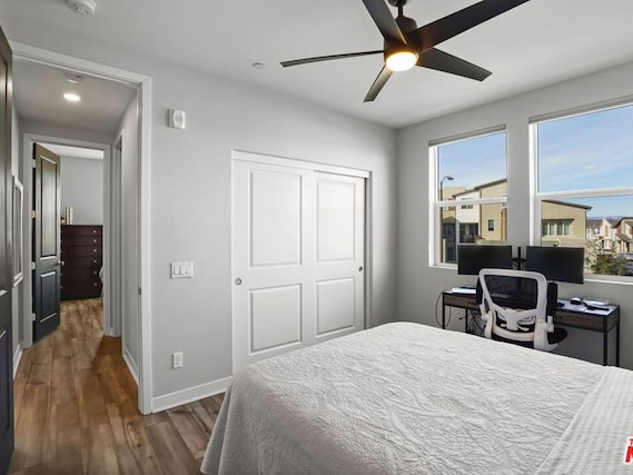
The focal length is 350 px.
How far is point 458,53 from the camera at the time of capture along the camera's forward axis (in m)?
2.54

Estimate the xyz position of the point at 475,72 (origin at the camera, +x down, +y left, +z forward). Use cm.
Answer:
(-94, -91, 199)

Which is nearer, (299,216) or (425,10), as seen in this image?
(425,10)

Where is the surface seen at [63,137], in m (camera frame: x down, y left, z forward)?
(-1.10, 2.78, 3.90)

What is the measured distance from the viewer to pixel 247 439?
1406 millimetres

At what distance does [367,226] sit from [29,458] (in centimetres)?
335

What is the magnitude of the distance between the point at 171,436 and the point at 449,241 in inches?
128

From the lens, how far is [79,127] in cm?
394

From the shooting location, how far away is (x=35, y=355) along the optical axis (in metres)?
3.64

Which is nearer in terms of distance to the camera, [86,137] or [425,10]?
[425,10]

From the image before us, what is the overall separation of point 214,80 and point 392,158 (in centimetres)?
229

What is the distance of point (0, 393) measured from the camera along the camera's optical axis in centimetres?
177

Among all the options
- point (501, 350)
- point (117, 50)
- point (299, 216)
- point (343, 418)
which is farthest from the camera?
point (299, 216)

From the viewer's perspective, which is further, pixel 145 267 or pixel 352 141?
pixel 352 141

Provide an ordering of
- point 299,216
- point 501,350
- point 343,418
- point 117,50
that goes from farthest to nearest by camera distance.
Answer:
point 299,216
point 117,50
point 501,350
point 343,418

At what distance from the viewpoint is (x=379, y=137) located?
4145mm

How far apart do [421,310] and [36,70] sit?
416 centimetres

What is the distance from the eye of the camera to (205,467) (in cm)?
163

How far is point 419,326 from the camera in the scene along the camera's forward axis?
2.27m

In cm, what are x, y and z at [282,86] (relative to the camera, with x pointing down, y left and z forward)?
(-133, 30, 309)

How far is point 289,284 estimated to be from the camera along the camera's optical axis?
11.1 ft

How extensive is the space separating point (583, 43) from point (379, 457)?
9.58ft

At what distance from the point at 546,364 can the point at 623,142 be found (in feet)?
7.47
